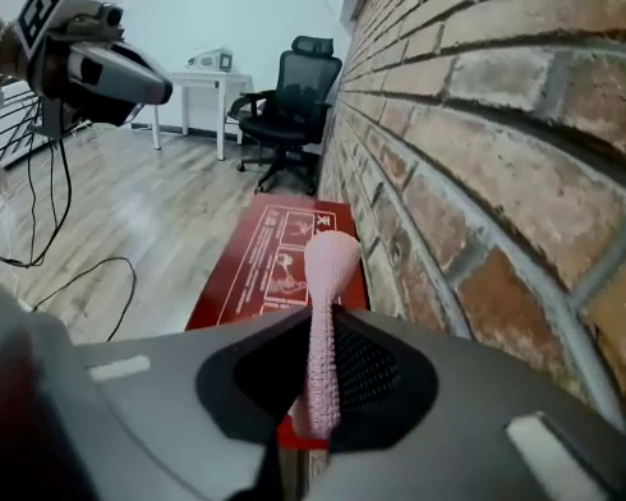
**Question:** From this vantage point, how far off is the spot at pixel (426, 131), in cm? Leave out the unit.
**Answer:** 16.2

**Question:** What is the depth value of the spot at pixel (455, 320), in cm? Leave out the unit.
**Answer:** 11.7

**Question:** From the camera, how far is the spot at pixel (326, 36), in cm? Leave out the unit.
**Answer:** 109.7

**Question:** is the spot at pixel (184, 228) further away than 55 cm from cam
Answer yes or no.
**Answer:** Yes

**Question:** For this image, is the spot at pixel (336, 159) less than 40 cm away from the camera? Answer yes or no.
**Answer:** No

**Question:** How far is the spot at pixel (320, 249) from where the picture was taken, in cm? Leave out the unit.
**Answer:** 13.0

